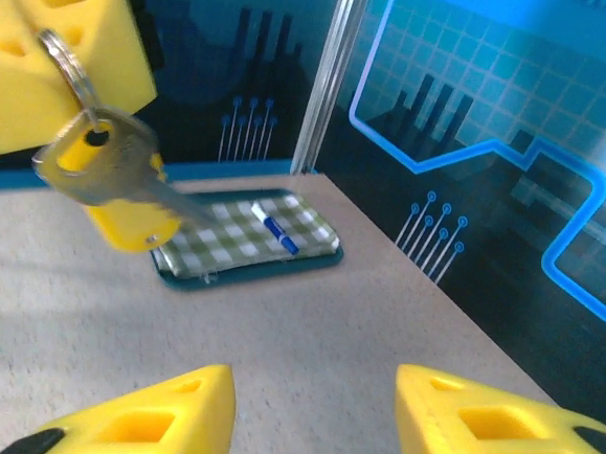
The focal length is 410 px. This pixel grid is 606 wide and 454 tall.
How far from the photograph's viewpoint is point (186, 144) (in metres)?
0.813

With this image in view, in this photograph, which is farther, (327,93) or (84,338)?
(327,93)

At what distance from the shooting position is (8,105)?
9.1 cm

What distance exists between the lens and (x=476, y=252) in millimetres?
653

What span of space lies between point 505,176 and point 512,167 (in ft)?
0.052

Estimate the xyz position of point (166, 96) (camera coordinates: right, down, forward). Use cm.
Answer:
(-24.2, -23.2, 73.4)

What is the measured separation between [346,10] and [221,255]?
0.534m

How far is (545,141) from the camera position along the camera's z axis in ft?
1.819

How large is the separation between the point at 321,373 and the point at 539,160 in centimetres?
41.5

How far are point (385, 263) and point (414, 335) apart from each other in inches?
6.35

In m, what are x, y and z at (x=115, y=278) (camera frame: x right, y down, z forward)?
(-0.246, 0.068, 0.538)

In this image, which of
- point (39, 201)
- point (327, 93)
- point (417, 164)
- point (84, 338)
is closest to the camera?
point (84, 338)

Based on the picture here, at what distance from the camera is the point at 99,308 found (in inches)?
19.44

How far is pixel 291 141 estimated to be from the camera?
3.127 feet

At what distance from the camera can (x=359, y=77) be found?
2.722 feet

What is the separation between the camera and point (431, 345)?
595mm

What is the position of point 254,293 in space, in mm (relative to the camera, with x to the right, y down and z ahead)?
(-69, 95, 585)

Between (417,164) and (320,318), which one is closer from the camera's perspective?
(320,318)

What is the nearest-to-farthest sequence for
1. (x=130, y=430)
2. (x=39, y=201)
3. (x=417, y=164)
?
1. (x=130, y=430)
2. (x=39, y=201)
3. (x=417, y=164)

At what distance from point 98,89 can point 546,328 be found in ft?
2.110

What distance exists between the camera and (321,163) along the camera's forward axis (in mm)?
958

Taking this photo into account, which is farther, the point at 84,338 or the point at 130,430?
the point at 84,338

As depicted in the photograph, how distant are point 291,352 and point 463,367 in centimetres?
25.5
